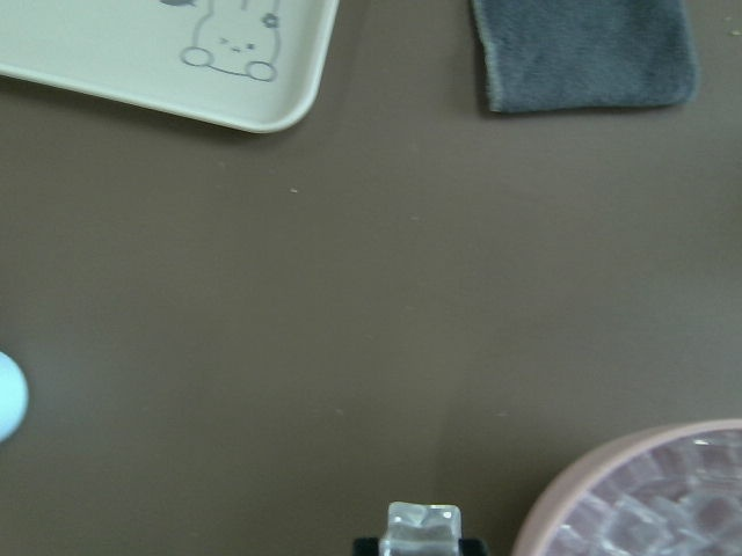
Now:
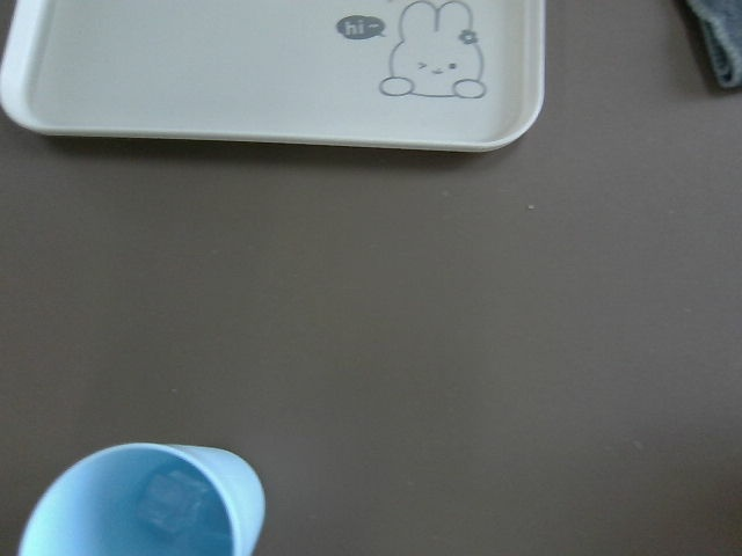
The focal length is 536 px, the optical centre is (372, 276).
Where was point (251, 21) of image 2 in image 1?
out of view
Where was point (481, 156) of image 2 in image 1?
[257, 137]
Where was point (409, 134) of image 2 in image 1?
[197, 105]
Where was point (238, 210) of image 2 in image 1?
[33, 148]
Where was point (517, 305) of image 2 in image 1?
[257, 275]
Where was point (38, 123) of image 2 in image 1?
out of view
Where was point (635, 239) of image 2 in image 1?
[373, 235]
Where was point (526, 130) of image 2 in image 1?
[298, 119]
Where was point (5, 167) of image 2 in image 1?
out of view
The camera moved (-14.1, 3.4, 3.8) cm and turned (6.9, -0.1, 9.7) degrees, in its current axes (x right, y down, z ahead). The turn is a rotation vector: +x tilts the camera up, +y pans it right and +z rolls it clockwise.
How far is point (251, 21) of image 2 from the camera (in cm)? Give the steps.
In image 1: out of view, so can't triangulate
Depth by eye ≈ 32.2 cm
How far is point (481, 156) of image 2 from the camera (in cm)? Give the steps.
In image 1: (257, 137)
Lens distortion: small
With the camera's turn undone = (257, 137) rotated by (-6.9, 0.1, -9.7) degrees = (244, 224)
Shift in x = 244 - 481 = -237 px
Pixels from centre = 244 - 372 = -128 px
Depth = (focal length × move right - pixels from centre × move ahead) / shift = (536 × (-14.1) - (-128) × 3.8) / (-237) = (-7557.6 - (-486.4)) / (-237) = -7071.2 / (-237) = 29.8 cm
